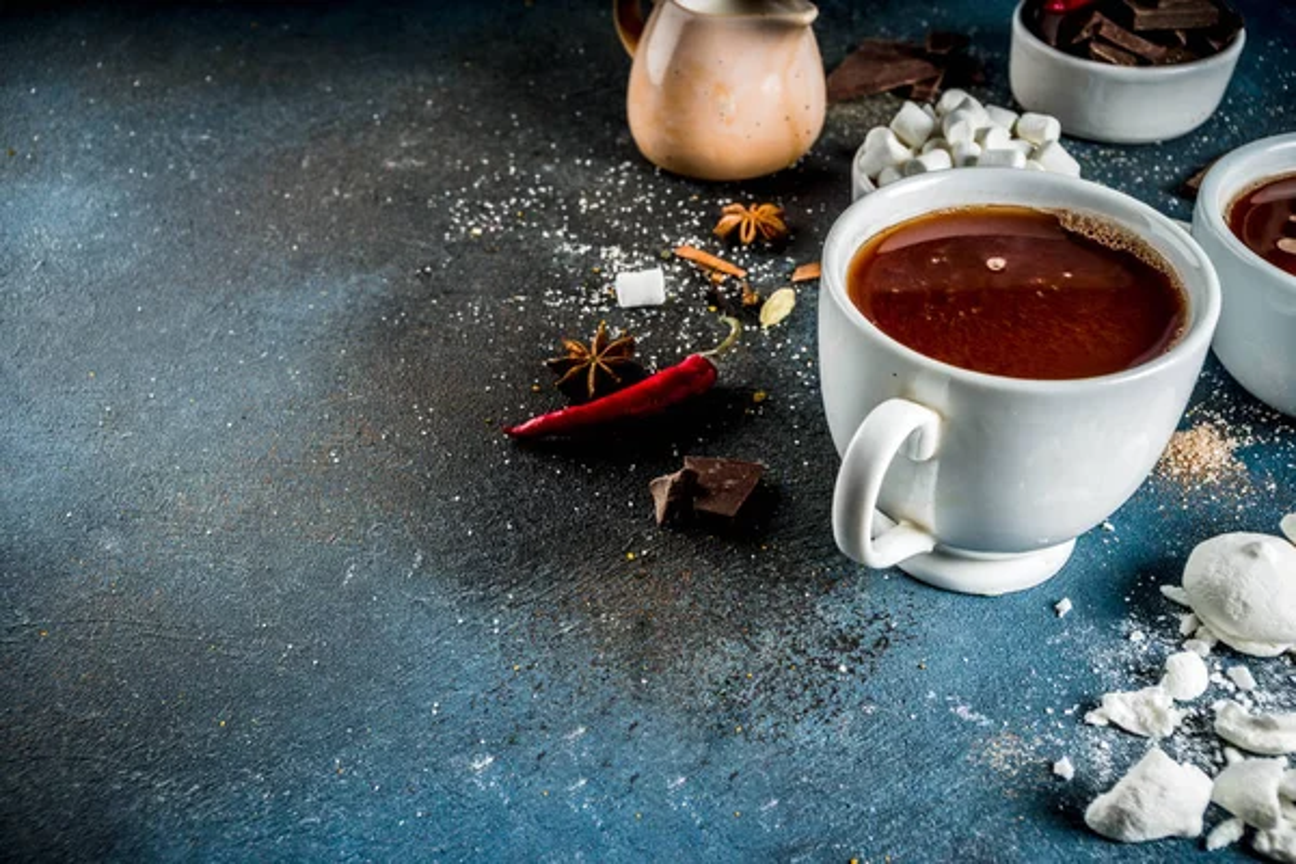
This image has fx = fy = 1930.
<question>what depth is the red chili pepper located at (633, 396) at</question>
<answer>The red chili pepper located at (633, 396) is at a depth of 0.574 meters.</answer>
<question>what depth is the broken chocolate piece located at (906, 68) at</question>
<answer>The broken chocolate piece located at (906, 68) is at a depth of 0.729 meters.</answer>
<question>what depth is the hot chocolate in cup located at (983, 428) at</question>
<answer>The hot chocolate in cup located at (983, 428) is at a depth of 0.466 meters.</answer>
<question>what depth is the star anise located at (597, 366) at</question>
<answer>The star anise located at (597, 366) is at a depth of 0.581 meters.</answer>
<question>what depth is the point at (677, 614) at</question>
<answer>The point at (677, 614) is at a depth of 0.518 meters.</answer>
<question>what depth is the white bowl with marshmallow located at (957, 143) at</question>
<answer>The white bowl with marshmallow located at (957, 143) is at a depth of 0.638 meters.</answer>
